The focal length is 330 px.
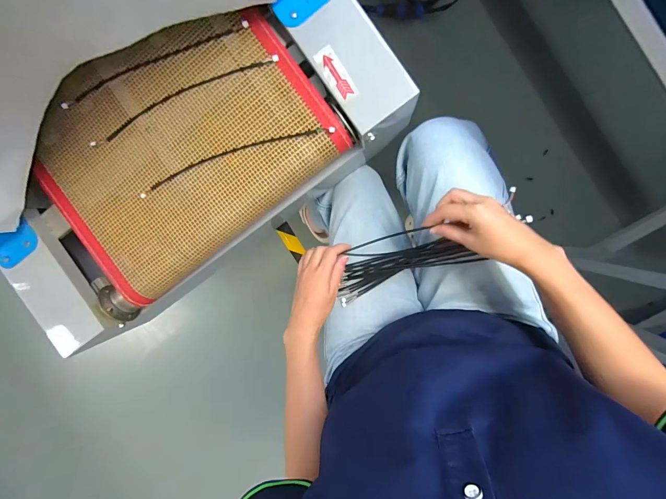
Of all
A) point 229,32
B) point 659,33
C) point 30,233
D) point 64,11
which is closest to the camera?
point 659,33

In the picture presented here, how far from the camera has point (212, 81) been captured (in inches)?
17.14

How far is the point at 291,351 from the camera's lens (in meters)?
0.427

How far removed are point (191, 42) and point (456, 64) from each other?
0.832 meters

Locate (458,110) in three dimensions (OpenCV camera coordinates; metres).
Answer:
(0.403, -0.443, 1.044)

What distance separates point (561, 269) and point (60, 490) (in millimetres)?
2157

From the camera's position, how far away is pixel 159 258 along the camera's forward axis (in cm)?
46.8

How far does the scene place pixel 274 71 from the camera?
1.370 feet

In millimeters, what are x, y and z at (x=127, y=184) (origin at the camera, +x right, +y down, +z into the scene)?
(-285, -90, 454)

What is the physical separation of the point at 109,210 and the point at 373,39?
1.363ft

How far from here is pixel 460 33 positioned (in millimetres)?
940

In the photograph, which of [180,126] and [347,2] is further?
[180,126]

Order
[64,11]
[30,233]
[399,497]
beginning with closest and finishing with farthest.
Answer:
[399,497] < [64,11] < [30,233]

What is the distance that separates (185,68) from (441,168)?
1.235ft

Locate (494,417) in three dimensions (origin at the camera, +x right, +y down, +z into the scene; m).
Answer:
(0.123, 0.128, 0.248)

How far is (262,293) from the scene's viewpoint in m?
1.360

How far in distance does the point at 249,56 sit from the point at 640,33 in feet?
1.305

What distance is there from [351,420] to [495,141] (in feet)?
3.175

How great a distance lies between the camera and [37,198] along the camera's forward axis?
1.603ft

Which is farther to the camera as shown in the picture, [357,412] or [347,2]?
[347,2]

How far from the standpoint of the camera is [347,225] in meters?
0.549

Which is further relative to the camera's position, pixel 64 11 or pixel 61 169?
pixel 61 169

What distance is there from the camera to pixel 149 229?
0.459m
